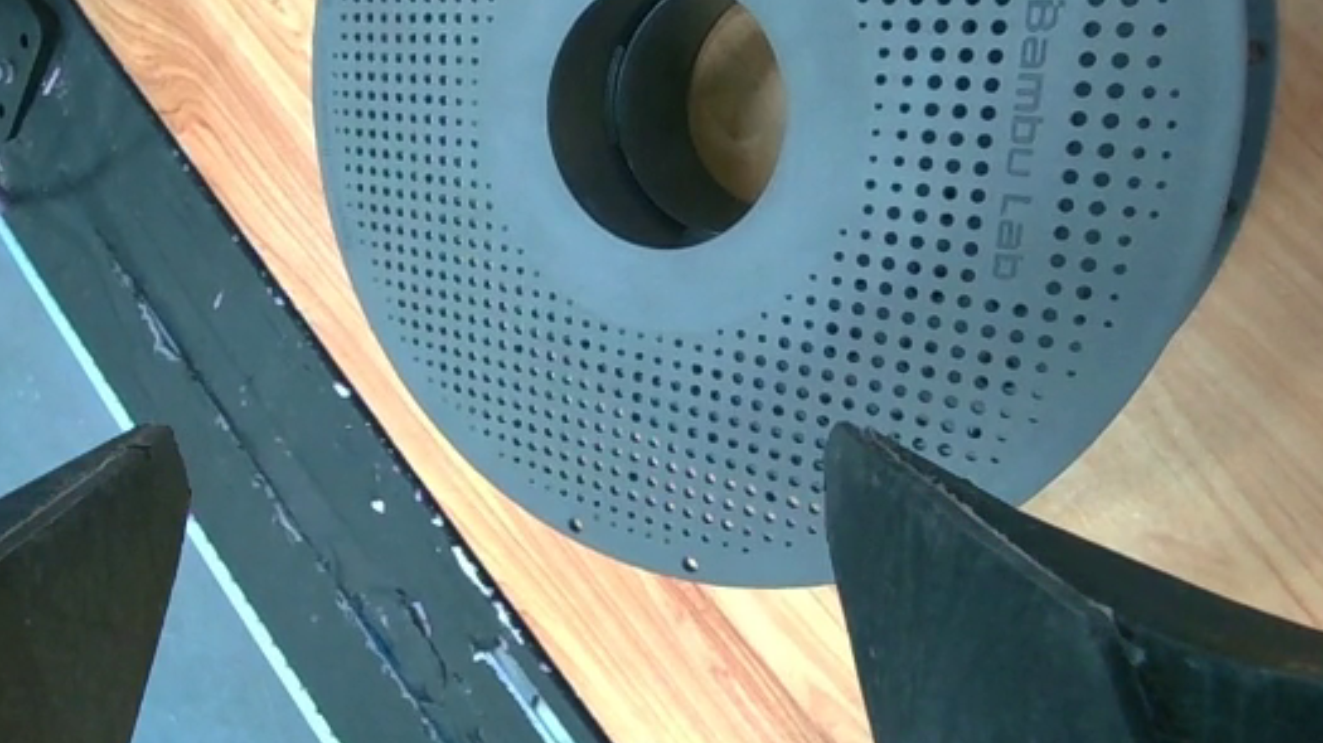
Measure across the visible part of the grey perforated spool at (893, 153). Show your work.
Real size ~ 19.7 cm
Edge pixels: (321, 153), (1258, 153)
Size in the image = 1258 - 321 = 937 px
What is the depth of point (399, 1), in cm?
25.4
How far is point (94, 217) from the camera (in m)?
0.465
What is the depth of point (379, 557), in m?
0.396
